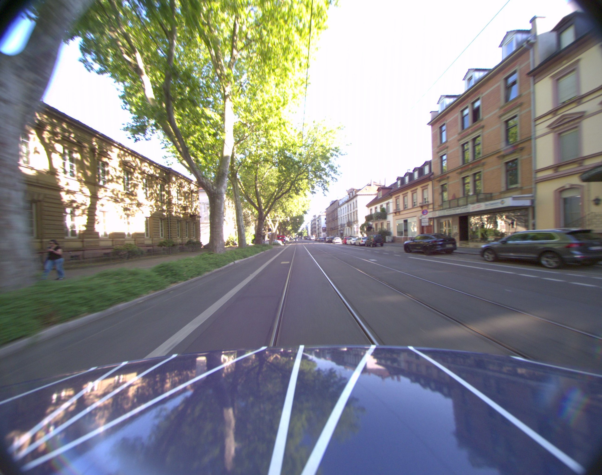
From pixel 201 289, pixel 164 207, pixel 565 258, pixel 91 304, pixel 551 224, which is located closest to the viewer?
pixel 91 304

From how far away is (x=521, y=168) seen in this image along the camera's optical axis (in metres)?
15.6

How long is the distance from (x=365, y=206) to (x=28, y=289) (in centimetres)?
5497

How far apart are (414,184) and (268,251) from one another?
21.4 m

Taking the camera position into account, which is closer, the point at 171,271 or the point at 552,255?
the point at 171,271

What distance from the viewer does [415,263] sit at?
1227cm

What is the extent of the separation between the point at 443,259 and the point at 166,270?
16.2m

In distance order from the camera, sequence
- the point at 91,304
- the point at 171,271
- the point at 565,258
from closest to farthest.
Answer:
the point at 91,304 → the point at 171,271 → the point at 565,258

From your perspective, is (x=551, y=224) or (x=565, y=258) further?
(x=551, y=224)

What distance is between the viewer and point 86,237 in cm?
1587

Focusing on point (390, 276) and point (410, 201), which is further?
point (410, 201)

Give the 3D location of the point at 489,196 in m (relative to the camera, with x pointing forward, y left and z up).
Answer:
(18.17, -16.06, 3.73)

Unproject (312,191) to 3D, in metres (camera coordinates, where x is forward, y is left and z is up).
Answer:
(28.26, -1.42, 6.40)

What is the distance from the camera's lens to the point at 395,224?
34.9 meters

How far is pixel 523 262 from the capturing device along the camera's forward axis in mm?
10029

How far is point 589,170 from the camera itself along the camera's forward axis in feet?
39.3

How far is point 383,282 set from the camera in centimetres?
743

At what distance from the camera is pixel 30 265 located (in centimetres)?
407

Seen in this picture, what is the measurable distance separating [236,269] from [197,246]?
18666mm

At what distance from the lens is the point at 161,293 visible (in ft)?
21.5

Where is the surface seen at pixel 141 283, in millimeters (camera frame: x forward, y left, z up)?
(6296, 4799, -1297)

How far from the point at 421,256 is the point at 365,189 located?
133 ft

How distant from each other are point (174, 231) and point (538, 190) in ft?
113
